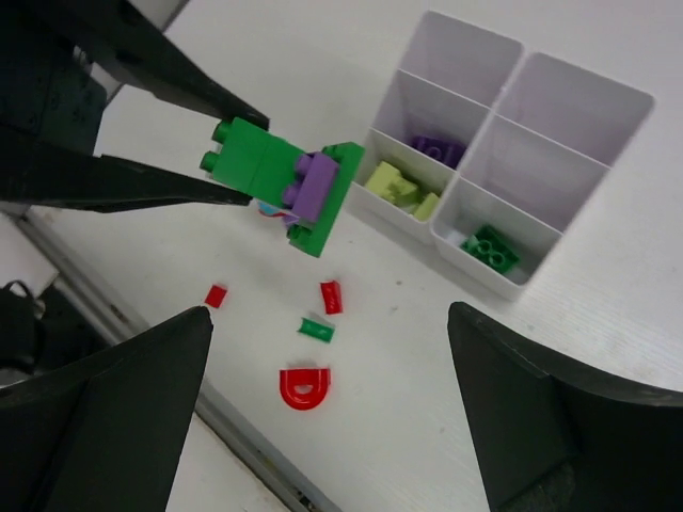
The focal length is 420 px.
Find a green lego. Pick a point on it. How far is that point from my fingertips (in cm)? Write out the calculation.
Where the fingertips would meet: pixel (328, 313), depth ≈ 14.9 cm
Green lego: pixel (487, 244), depth ≈ 39.4 cm
Forward = object depth - fingertip depth = 39.4 - 14.9 = 24.5 cm
Right of the fingertips ≈ 13.9 cm
Down from the fingertips ≈ -3.2 cm
Distance = sqrt(forward^2 + right^2 + down^2) = sqrt(24.5^2 + 13.9^2 + (-3.2)^2) = 28.3 cm
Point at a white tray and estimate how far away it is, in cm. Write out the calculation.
Location: (582, 123)
Edge pixels: (383, 99), (585, 200)
Apparent size = sqrt((585 - 383)^2 + (200 - 99)^2) = 226 px
Physical size ≈ 19.3 cm
Depth = focal length * physical size / apparent size = 420 * 19.3 / 226 = 35.9 cm
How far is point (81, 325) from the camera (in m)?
0.516
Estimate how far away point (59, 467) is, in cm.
6.9
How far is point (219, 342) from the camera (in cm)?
47.1
